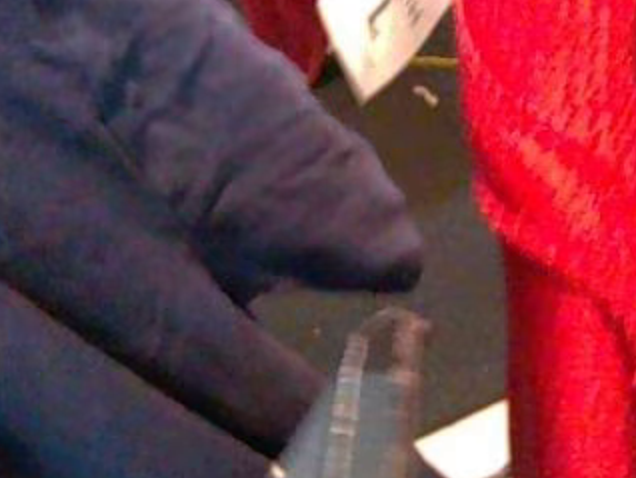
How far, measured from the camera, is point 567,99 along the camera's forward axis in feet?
0.225

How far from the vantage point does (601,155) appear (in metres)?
0.068

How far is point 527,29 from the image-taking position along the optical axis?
0.070 meters

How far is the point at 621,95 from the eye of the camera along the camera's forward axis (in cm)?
6.8

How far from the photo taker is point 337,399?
86 millimetres

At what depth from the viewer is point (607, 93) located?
6.8 centimetres

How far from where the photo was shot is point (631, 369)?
0.227 feet

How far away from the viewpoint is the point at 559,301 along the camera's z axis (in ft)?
0.229
